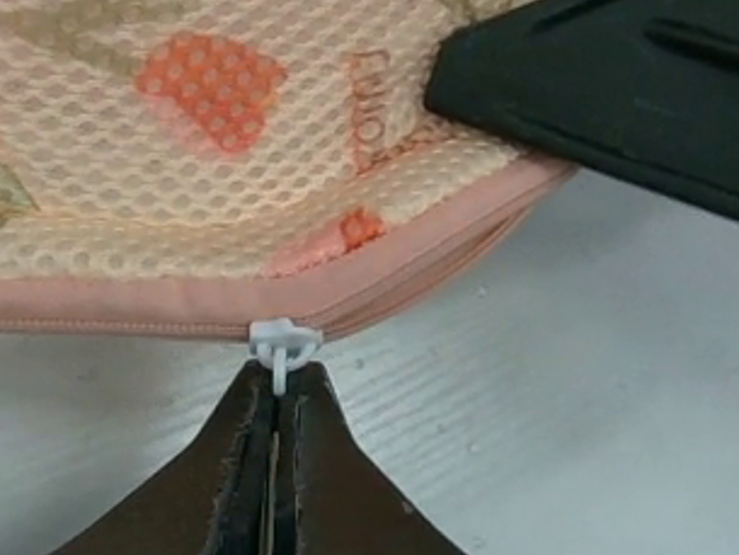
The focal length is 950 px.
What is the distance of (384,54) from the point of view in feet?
0.47

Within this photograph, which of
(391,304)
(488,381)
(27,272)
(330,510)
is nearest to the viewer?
(330,510)

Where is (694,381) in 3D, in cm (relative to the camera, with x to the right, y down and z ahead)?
(8.3, 2.6, 24.3)

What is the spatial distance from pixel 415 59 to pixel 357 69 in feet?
0.03

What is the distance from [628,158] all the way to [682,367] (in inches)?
4.49

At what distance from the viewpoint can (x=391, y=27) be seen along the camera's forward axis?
0.469 feet

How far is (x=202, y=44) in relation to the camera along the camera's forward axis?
131mm

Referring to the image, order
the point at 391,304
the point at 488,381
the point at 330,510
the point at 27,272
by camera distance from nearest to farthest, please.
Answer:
the point at 330,510
the point at 27,272
the point at 391,304
the point at 488,381

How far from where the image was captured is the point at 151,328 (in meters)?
0.13

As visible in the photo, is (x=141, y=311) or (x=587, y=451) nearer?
(x=141, y=311)

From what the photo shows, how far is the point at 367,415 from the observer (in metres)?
0.20

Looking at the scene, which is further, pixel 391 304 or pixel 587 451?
pixel 587 451

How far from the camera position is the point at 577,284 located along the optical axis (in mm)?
230

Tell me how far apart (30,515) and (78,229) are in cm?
6.9

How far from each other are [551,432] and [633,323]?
3.7 centimetres

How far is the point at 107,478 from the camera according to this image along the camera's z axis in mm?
179

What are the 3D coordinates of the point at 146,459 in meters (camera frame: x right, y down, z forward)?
(-0.043, 0.035, 0.182)

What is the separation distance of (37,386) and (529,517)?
0.11 meters

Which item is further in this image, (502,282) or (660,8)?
(502,282)

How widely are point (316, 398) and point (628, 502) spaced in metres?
0.13

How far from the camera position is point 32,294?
126mm

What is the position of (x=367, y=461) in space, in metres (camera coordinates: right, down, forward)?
(0.000, 0.020, 0.105)

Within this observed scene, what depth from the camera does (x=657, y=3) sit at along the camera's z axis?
141 mm
